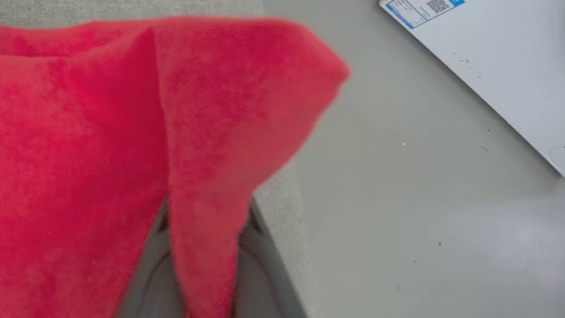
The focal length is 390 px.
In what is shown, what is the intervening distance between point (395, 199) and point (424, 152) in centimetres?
11.5

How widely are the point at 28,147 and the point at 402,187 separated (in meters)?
0.681

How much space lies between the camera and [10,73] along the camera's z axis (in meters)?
0.136

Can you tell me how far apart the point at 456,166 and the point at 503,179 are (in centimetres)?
12.9

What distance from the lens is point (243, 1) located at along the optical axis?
224mm

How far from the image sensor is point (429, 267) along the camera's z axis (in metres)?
0.743

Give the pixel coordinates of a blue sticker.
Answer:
(422,0)

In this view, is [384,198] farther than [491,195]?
No

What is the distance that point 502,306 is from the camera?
31.70 inches

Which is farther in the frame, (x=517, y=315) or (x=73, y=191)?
(x=517, y=315)

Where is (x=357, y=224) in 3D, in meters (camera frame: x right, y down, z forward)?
(0.120, 0.109, 0.677)

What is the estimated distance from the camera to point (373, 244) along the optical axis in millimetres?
688

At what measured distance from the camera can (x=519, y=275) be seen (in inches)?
33.40

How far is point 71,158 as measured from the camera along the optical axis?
0.144 metres

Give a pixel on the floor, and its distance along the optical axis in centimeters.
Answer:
(450, 313), 74.6 centimeters

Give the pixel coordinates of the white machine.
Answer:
[497, 78]

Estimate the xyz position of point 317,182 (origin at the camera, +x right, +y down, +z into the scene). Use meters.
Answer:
(0.053, 0.037, 0.639)

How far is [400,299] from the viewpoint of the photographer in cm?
69.8

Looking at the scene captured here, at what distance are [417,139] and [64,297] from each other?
0.718m
